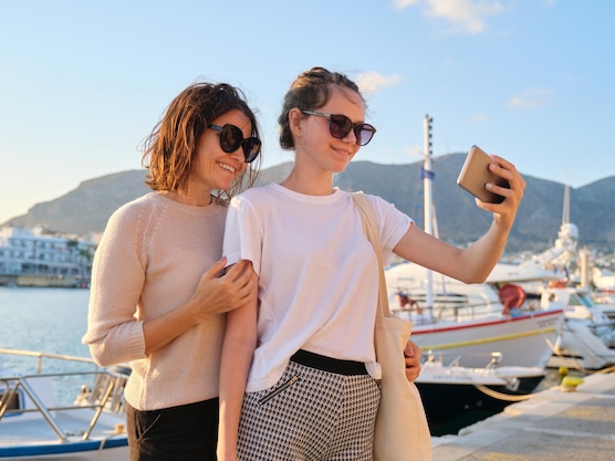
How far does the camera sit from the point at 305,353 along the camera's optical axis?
6.39ft

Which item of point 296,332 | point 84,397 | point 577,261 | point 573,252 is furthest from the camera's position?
point 577,261

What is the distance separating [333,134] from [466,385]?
1267 cm

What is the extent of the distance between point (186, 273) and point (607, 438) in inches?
227

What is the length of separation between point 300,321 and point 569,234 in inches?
2036

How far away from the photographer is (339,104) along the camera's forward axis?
6.91 ft

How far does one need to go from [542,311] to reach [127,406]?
18.8 m

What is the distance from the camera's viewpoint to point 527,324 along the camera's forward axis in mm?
18965

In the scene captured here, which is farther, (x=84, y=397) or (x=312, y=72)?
(x=84, y=397)

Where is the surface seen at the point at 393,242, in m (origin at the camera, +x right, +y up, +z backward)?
(0.26, -0.04, -2.20)

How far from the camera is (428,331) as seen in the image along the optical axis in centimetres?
1770

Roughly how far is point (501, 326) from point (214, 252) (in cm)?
1750

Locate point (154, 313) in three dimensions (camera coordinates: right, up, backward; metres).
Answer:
(-0.45, -0.24, -2.07)

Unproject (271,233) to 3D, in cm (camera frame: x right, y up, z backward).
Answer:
(-10, -1, -200)

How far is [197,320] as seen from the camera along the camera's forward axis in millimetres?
1966

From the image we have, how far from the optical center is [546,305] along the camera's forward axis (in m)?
22.9

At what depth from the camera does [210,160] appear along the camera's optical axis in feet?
7.15

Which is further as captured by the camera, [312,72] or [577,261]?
[577,261]

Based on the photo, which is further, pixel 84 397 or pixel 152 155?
pixel 84 397

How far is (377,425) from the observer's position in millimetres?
2104

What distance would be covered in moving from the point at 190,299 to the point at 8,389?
5.65 metres

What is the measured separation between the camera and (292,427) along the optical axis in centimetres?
191

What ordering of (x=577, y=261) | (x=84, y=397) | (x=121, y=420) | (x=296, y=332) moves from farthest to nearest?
(x=577, y=261), (x=84, y=397), (x=121, y=420), (x=296, y=332)
